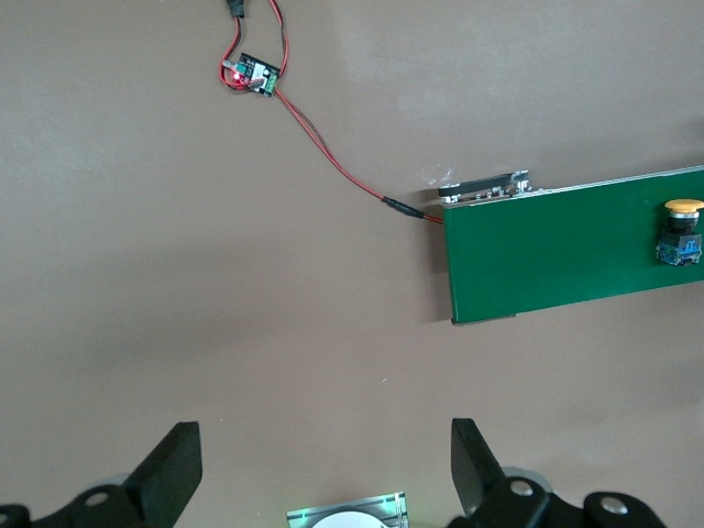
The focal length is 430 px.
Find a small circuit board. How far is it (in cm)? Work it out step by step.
Location: (255, 72)
Edges: (234, 65), (275, 84)
Size in pixels = √((275 − 234)² + (84 − 65)²) = 45 px
Real size ≈ 5.2 cm
Distance = focal length × real size ÷ size in pixels = 430 × 5.2 ÷ 45 = 49.7 cm
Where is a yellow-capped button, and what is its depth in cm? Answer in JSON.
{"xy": [678, 206], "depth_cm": 51.0}
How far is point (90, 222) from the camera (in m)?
0.545
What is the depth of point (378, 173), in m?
0.557
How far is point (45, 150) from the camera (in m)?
0.519
